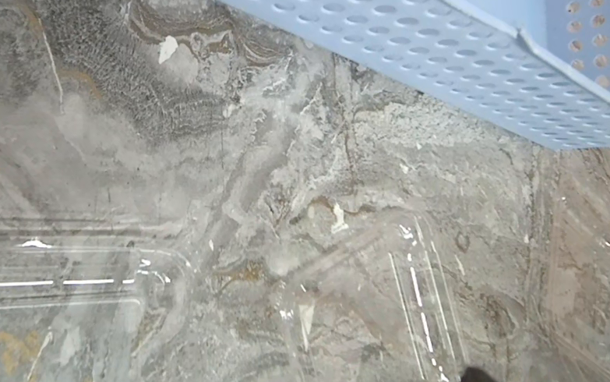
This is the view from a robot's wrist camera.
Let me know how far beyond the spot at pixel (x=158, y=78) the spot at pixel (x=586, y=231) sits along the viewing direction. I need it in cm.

24.9 centimetres

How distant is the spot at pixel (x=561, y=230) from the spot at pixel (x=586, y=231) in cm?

3.8 centimetres

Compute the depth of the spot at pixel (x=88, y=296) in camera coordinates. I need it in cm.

18.4 centimetres

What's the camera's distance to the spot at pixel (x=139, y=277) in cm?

19.7 centimetres

